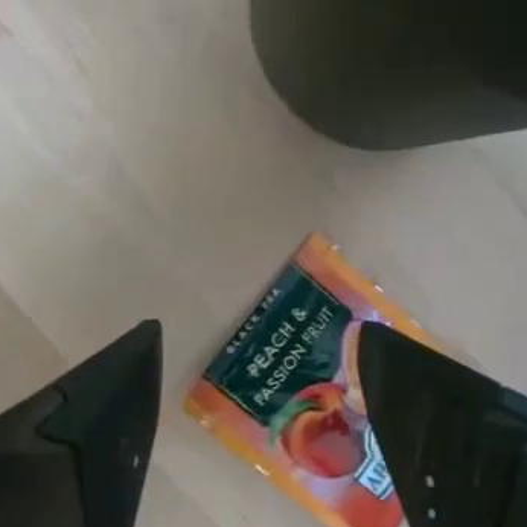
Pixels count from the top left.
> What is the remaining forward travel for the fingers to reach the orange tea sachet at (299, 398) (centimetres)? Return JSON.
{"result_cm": 2.6}
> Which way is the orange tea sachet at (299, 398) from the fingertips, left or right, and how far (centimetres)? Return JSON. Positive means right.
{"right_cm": 1.4}
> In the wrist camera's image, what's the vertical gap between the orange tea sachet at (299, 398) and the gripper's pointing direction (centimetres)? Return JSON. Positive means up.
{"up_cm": -3.0}
